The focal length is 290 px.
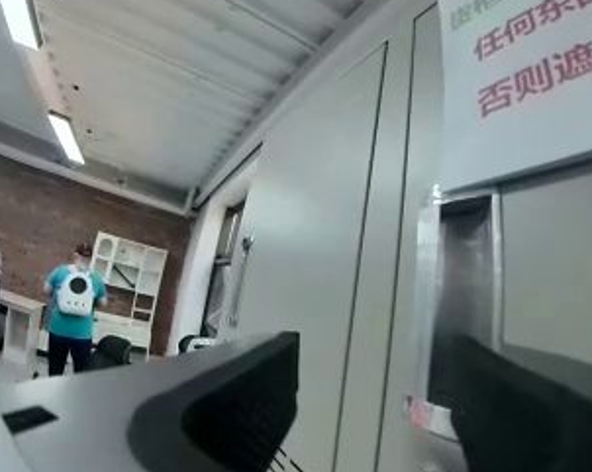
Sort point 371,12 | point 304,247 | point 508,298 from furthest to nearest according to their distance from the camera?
point 371,12 → point 304,247 → point 508,298

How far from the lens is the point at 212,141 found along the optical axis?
2.944 m

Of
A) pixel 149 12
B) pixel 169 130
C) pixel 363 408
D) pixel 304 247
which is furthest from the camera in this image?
pixel 169 130

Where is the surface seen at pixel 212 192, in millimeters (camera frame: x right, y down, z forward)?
(-1117, -552, 3985)

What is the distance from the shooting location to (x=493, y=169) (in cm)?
10.1

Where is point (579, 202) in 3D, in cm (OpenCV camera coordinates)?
(9.3, -0.8, 7.0)

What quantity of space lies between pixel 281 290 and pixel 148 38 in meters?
2.108

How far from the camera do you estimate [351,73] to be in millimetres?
248

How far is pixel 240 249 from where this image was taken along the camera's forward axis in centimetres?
41.0

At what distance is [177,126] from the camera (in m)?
2.755

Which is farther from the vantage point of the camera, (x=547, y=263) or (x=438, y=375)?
(x=438, y=375)

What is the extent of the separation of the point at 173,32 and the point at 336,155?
1.920m

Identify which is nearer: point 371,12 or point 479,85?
point 479,85

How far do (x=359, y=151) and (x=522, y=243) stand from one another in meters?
0.137

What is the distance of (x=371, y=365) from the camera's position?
0.146 meters

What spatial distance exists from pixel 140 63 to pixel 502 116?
247.9 cm

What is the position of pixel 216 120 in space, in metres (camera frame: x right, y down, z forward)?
(-0.724, -0.983, 2.509)

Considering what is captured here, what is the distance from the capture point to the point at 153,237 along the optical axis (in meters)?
4.529

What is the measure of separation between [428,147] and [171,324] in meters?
4.928

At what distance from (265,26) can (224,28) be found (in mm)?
257

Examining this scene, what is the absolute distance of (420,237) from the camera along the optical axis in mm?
132

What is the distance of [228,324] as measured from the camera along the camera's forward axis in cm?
37.4

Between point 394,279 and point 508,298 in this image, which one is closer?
point 508,298
